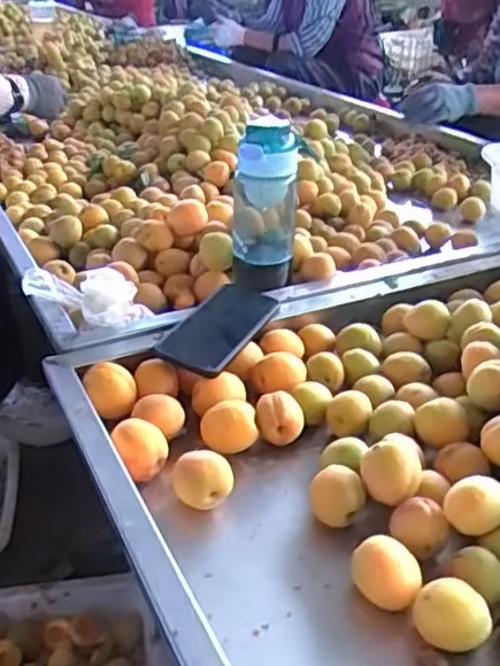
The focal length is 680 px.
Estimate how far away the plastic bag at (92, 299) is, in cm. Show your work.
Endpoints: (23, 292), (137, 291)
True size ~ 13.4 cm
Size in the image = sqrt((137 - 23)**2 + (292 - 291)**2) = 114 px
Depth = focal length * true size / size in the image = 680 * 13.4 / 114 = 79.9 cm
